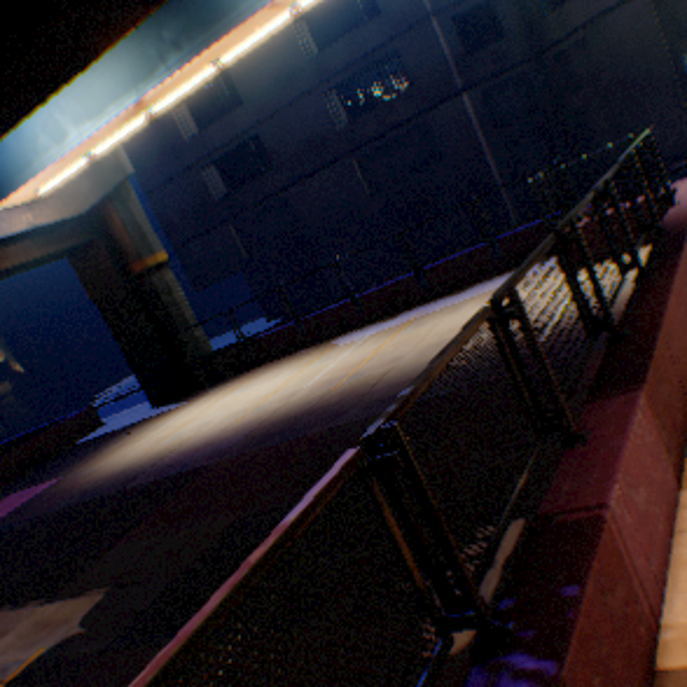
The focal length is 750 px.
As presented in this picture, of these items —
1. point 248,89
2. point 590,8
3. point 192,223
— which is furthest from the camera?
point 192,223

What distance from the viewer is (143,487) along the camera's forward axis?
15.8 m

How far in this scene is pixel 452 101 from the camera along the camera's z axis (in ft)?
101

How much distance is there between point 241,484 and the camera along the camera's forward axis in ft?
40.9

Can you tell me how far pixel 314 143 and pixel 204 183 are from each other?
639 centimetres

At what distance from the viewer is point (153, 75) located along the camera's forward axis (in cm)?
1776

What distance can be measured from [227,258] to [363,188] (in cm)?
838

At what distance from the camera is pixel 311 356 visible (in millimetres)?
22513

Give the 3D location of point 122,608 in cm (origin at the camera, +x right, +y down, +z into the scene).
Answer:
(-288, 347, 940)

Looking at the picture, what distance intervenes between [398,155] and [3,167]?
16864 millimetres

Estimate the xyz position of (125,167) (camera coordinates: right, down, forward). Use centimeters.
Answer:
(-749, -589, 2618)

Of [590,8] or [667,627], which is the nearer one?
[667,627]

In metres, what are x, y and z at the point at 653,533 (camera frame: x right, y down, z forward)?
(2.19, 1.37, 5.21)

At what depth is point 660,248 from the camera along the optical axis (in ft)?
34.7

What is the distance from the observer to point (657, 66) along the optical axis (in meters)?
27.3

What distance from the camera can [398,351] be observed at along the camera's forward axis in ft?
56.5

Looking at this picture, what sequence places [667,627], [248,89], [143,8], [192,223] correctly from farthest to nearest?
[192,223], [248,89], [143,8], [667,627]

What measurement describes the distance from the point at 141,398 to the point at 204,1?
24.9 meters

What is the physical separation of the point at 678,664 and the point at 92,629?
24.0 ft

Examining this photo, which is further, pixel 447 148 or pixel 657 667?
pixel 447 148

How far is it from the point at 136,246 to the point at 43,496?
9.51 metres

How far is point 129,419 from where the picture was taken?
2842cm

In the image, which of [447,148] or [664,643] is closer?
[664,643]
